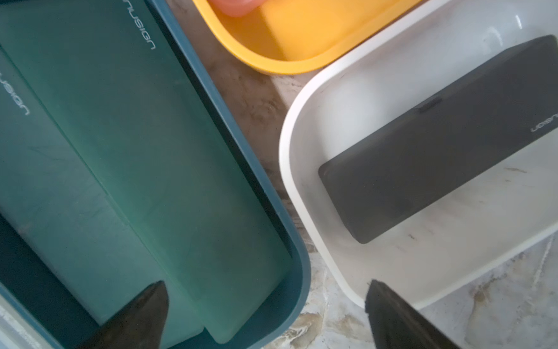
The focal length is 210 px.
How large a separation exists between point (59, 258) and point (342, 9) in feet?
0.848

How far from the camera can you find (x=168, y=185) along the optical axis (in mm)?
122

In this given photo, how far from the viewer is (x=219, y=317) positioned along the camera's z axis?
13.4cm

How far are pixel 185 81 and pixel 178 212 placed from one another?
0.245 feet

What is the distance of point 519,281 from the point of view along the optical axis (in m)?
0.250

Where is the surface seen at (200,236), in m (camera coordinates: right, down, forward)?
(-0.049, 0.035, 0.130)

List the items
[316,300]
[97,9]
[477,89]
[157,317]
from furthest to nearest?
[316,300], [477,89], [97,9], [157,317]

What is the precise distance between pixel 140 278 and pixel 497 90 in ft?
0.945

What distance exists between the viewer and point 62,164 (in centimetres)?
11.8

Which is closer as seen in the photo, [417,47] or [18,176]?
[18,176]

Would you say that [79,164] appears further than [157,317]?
Yes

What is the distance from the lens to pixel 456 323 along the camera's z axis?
0.823 feet

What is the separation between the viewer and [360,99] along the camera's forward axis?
186mm

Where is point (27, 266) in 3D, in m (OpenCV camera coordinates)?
(-0.161, 0.055, 0.129)

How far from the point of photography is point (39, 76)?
0.316 ft

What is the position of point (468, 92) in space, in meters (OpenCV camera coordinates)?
(0.143, -0.058, 0.170)

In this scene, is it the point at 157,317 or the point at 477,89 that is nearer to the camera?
the point at 157,317

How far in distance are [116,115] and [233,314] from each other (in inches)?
5.12

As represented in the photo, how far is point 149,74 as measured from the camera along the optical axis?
118mm

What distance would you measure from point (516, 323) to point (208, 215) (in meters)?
0.366

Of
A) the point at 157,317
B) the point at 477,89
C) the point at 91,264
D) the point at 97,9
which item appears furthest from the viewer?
the point at 477,89

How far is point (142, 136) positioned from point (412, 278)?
0.688ft

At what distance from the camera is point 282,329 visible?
0.146 meters
